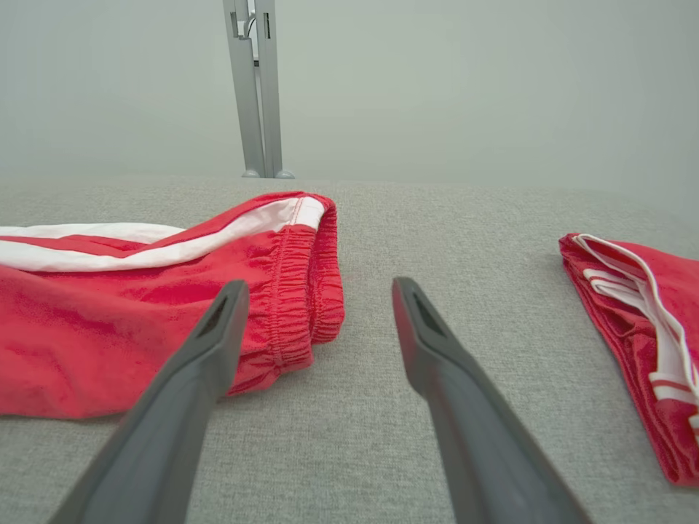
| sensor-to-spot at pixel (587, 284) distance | 27.2 cm |
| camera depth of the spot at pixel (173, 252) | 21.9 cm |
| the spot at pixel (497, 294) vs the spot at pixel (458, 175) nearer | The spot at pixel (497, 294) |
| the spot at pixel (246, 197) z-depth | 35.6 cm |
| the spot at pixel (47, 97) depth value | 59.6 cm |
